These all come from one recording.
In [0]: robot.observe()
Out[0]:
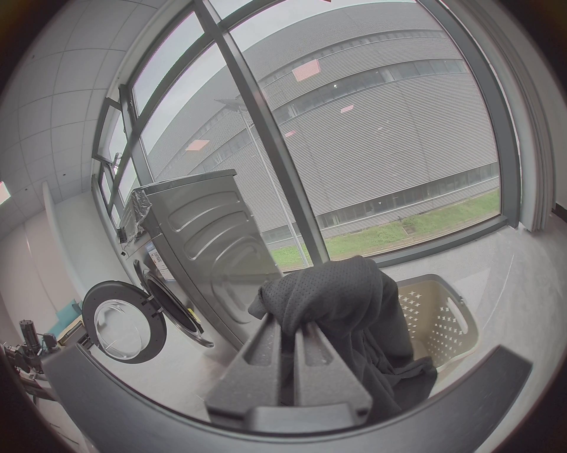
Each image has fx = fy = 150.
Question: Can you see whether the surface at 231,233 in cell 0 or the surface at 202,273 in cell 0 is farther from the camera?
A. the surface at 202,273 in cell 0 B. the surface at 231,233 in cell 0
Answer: B.

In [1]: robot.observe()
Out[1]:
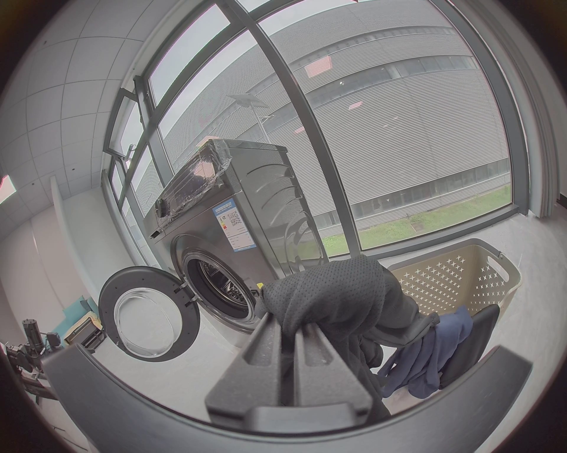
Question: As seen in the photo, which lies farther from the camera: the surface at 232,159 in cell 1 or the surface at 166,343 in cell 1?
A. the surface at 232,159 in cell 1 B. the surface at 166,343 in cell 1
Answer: B.

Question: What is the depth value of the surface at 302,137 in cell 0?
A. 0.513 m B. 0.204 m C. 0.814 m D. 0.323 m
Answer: C.

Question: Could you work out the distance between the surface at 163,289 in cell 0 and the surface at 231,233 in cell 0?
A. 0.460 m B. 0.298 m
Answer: B.

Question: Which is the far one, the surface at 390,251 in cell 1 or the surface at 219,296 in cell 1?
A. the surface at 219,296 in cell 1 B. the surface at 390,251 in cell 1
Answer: B.

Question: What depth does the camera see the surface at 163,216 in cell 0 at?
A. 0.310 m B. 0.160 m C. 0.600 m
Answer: A.

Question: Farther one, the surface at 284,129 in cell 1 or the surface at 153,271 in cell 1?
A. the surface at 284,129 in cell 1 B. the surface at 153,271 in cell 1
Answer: A.

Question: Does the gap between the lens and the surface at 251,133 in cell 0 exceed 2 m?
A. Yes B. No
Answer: B.

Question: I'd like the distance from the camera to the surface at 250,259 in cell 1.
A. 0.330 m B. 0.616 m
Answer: A.

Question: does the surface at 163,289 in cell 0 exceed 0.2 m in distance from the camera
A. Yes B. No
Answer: A.

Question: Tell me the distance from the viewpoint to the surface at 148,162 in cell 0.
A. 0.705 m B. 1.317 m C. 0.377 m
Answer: B.

